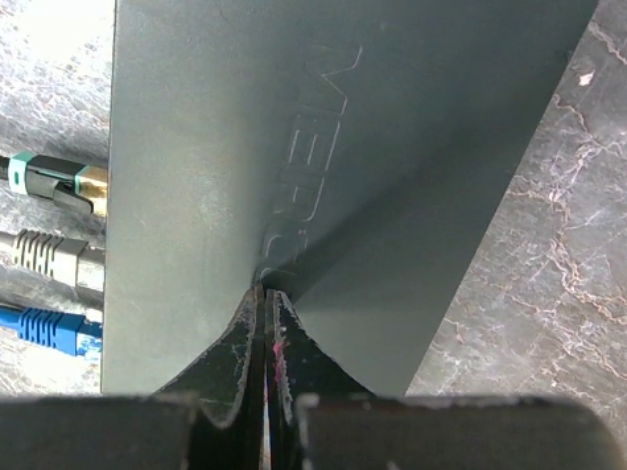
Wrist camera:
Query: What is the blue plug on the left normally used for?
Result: Connecting a network cable
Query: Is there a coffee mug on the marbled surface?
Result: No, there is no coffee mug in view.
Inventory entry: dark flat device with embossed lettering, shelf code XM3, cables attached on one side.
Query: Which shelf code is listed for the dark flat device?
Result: XM3
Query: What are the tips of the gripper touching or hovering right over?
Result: The closed tips are at the top of a flat, dark rectangular device.
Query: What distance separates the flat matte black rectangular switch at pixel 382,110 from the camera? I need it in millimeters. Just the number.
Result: 123
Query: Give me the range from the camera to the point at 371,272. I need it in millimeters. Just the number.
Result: 146
